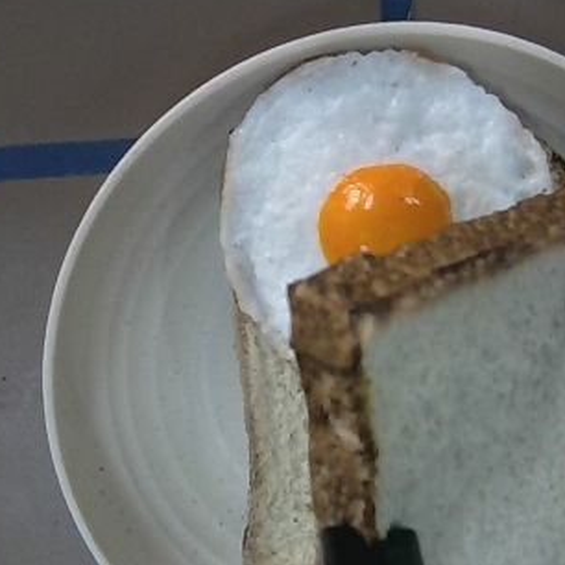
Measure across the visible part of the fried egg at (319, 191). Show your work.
Physical size ~ 8.2 cm
Opposite edges: (223, 250), (484, 90)
Size in pixels = sqrt((484 - 223)**2 + (250 - 90)**2) = 306 px
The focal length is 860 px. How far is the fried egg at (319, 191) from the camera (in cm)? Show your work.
Distance = focal length * physical size / size in pixels = 860 * 8.2 / 306 = 23.0 cm
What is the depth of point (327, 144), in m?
0.23
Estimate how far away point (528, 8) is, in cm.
24.9
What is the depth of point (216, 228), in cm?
24.4
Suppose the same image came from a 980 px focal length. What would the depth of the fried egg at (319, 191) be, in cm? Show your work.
Distance = focal length * physical size / size in pixels = 980 * 8.2 / 306 = 26.3 cm
